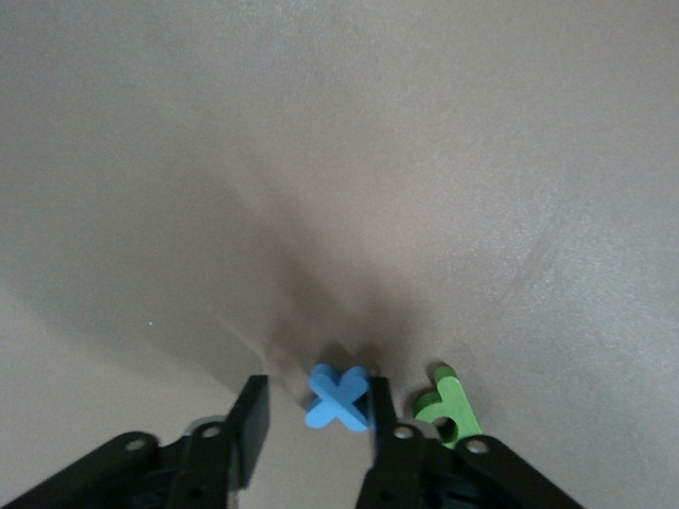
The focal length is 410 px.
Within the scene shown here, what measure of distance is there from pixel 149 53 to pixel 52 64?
33 millimetres

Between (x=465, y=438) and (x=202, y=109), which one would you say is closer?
(x=465, y=438)

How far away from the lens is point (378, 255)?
0.478 ft

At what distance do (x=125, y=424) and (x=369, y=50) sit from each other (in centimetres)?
17.3

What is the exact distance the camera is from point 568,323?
0.15 metres

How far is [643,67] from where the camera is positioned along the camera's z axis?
0.12 m

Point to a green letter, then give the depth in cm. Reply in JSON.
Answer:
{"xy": [450, 407], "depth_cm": 15.0}

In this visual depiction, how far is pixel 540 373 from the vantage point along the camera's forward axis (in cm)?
15.3

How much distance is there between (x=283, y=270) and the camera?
14.9 cm

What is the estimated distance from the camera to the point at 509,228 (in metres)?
0.14

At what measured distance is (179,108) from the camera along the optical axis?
137mm

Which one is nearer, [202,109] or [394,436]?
[394,436]

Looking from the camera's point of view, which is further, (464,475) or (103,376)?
(103,376)

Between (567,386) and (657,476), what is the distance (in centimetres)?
5.4

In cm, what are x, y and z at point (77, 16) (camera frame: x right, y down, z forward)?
(-8.5, -7.8, 13.2)

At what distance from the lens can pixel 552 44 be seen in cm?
12.5

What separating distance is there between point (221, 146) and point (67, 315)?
0.301 ft

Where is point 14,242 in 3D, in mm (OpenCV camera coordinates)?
(-123, -6, 153)
